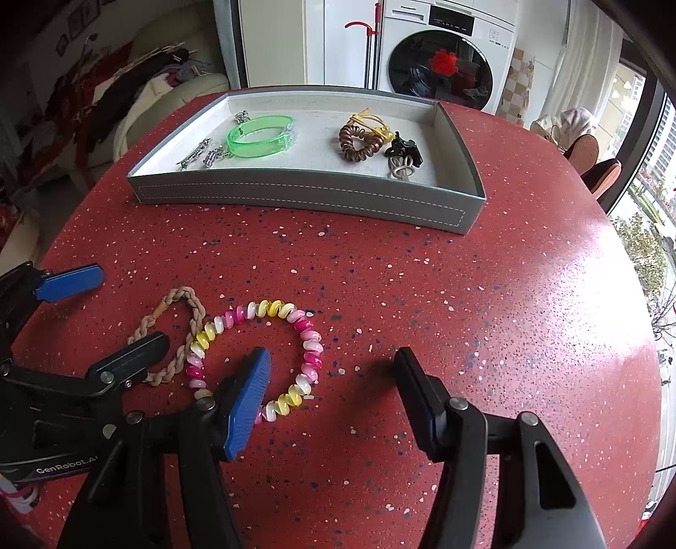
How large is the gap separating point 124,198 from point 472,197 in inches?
12.87

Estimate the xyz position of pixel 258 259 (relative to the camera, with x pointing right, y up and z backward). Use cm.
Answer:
(-4.6, 1.8, -15.8)

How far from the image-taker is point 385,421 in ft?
0.36

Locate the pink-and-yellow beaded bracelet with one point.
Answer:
[311,338]

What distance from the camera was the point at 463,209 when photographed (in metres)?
0.15

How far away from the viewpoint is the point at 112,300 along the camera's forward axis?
142mm

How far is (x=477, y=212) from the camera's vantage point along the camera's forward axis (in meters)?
0.15

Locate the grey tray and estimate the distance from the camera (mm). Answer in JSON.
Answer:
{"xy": [304, 199], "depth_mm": 169}

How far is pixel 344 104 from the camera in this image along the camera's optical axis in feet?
0.89

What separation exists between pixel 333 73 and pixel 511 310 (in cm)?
135.6

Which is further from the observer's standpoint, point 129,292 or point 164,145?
point 164,145

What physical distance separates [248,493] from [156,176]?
224mm

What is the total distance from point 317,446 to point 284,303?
7.5 centimetres

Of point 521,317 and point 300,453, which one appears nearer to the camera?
point 300,453

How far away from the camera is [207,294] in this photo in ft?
0.47

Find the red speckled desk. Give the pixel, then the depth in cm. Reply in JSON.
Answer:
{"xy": [423, 296], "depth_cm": 14.5}

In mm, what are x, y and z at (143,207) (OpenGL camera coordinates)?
(-181, 78, -194)

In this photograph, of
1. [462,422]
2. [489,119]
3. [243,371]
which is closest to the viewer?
[462,422]

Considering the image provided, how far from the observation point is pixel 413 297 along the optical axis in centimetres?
14.4

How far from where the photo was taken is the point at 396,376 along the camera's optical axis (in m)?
0.11
